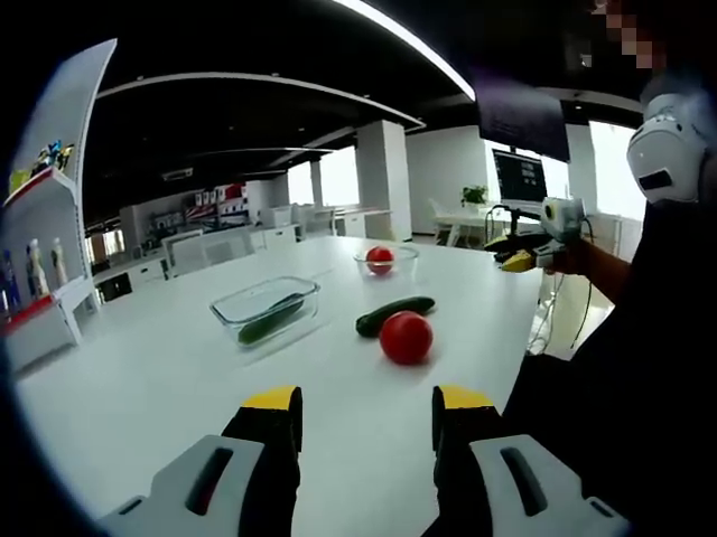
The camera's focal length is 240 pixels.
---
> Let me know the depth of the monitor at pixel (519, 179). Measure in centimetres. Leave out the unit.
81.3
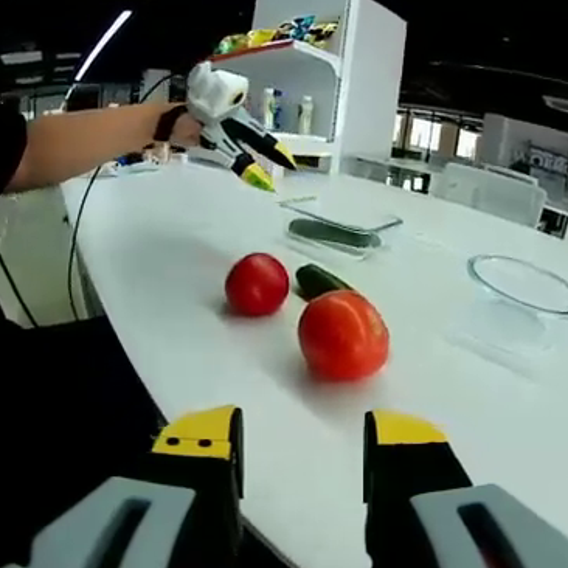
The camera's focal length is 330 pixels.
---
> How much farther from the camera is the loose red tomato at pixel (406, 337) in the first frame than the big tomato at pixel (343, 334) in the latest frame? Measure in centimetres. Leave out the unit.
4.3
